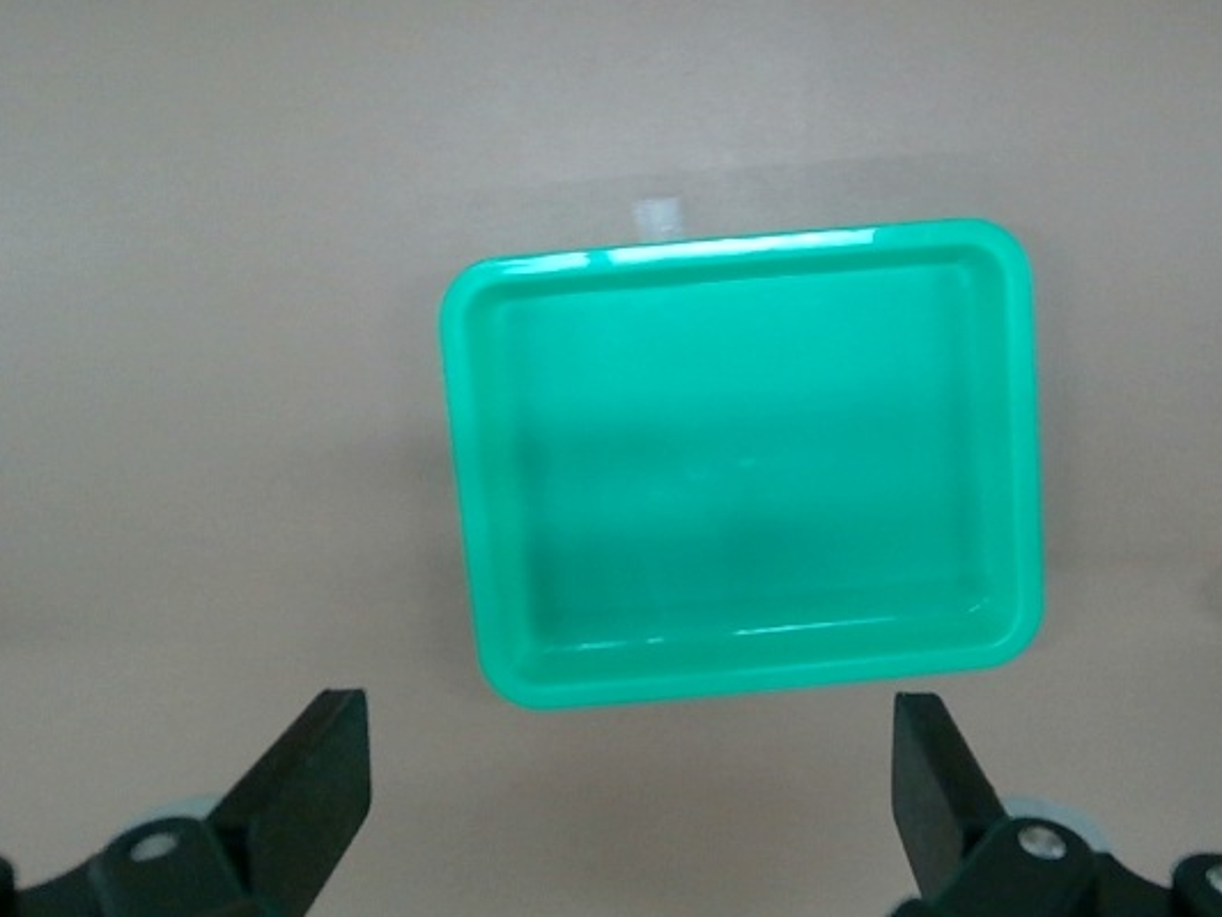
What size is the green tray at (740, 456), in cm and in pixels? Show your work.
Real size ≈ 33.0 cm
Edge pixels: (457, 490), (1039, 438)
Apparent size = √((1039 - 457)² + (490 - 438)²) = 584 px
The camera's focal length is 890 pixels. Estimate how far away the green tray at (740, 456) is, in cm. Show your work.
Distance from the camera = focal length · real size / apparent size = 890 · 33.0 / 584 = 50.3 cm
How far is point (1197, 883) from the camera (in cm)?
9.6
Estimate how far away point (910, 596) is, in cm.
54.4
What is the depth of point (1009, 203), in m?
0.520
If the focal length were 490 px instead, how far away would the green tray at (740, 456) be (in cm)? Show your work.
Distance from the camera = focal length · real size / apparent size = 490 · 33.0 / 584 = 27.7 cm
